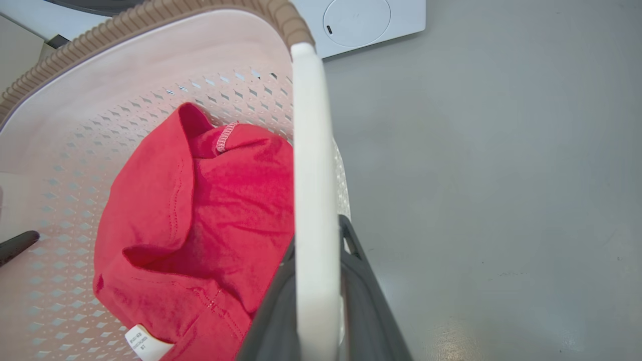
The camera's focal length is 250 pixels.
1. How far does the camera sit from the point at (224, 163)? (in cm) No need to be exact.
18 cm
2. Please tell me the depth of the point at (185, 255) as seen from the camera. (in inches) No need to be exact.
7 in
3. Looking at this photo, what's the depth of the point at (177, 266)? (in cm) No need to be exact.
17 cm
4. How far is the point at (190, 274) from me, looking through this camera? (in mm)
169 mm
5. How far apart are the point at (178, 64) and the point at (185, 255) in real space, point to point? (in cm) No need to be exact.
13 cm
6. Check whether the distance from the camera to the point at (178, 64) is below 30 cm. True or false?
True
